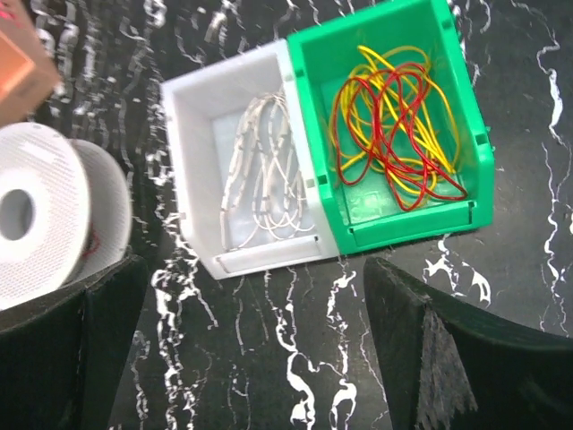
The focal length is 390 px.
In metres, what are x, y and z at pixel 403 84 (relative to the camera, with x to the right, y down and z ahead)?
(0.102, -0.114, 0.344)

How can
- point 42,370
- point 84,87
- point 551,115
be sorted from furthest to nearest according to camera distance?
point 84,87
point 551,115
point 42,370

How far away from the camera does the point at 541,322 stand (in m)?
0.316

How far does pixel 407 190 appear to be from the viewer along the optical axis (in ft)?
1.096

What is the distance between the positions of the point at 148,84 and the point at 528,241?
41.7 cm

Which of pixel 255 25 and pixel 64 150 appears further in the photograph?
pixel 255 25

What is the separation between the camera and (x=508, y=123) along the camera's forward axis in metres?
0.337

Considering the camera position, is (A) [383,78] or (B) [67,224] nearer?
(A) [383,78]

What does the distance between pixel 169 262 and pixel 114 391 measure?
30.5 cm

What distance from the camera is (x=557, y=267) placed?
316mm

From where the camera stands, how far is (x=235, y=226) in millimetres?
392

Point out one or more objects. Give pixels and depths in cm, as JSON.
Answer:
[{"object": "green bin", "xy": [421, 228], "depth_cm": 31.3}, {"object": "white bin", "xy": [192, 152], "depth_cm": 35.4}, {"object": "tabletop", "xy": [537, 296], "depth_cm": 31.8}]

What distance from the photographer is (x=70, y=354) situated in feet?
0.294

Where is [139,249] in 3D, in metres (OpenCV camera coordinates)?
(-0.164, 0.039, 0.425)

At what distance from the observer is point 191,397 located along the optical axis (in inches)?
15.38

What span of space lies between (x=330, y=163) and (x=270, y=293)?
14.2 cm

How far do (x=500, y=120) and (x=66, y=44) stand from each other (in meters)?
0.509

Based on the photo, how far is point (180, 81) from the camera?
0.340 metres
